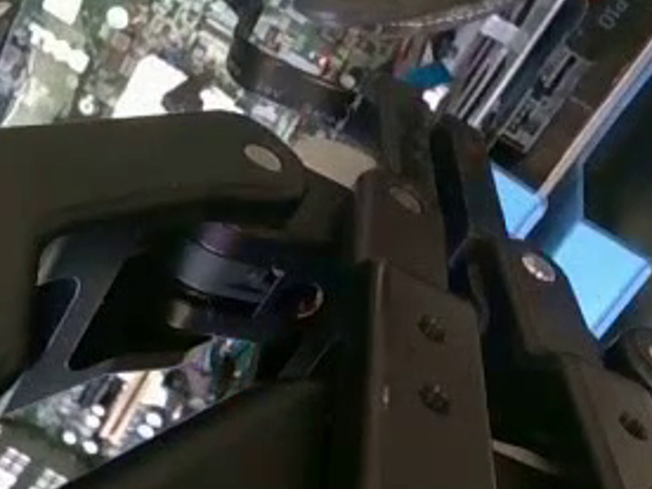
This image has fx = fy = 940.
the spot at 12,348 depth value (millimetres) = 73
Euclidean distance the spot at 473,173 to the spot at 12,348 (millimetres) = 88
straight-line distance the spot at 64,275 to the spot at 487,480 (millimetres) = 48
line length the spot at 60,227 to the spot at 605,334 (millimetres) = 188
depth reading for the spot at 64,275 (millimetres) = 98
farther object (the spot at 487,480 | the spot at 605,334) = spot at 605,334
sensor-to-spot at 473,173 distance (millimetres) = 146
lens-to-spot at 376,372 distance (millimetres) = 85
